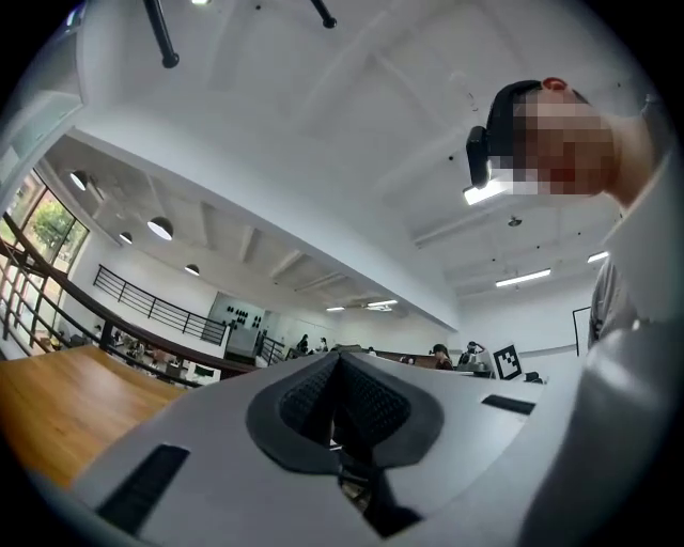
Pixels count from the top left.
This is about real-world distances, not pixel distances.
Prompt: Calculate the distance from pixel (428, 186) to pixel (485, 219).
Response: My estimate is 144.8 centimetres.

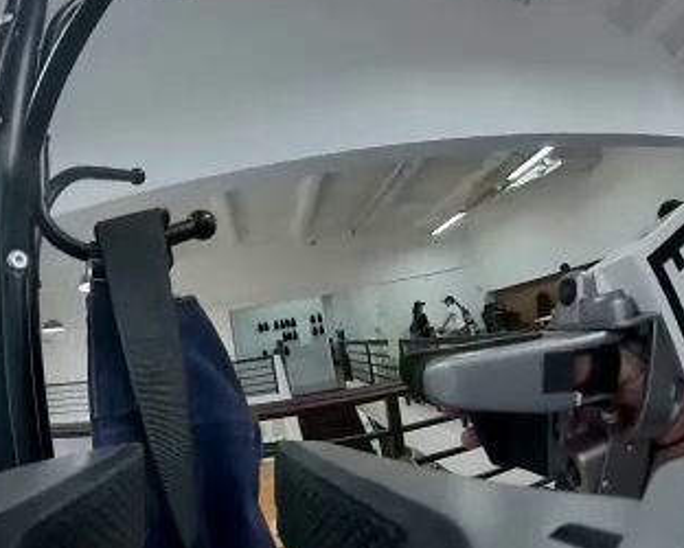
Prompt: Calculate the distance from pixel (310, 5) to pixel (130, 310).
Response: My estimate is 269.9 centimetres.

